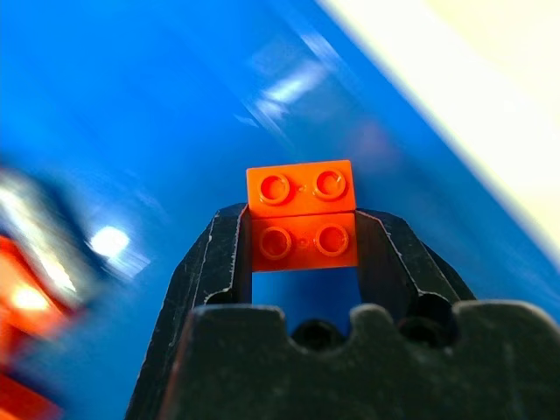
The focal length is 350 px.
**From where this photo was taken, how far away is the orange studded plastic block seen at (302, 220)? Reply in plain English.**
The range from the camera to the orange studded plastic block seen at (302, 220) is 103 mm.

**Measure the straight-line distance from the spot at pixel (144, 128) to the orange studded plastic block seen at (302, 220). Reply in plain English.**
From the spot at pixel (144, 128) to the orange studded plastic block seen at (302, 220) it is 73 mm.

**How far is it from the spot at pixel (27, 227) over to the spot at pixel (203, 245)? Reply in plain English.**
In the real scene, the spot at pixel (27, 227) and the spot at pixel (203, 245) are separated by 83 mm, point to point.

